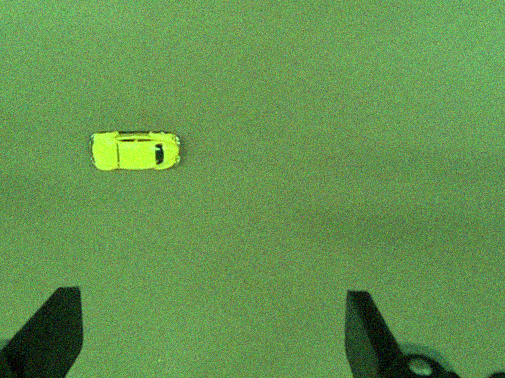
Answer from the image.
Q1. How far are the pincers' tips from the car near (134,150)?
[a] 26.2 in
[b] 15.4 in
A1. [b]

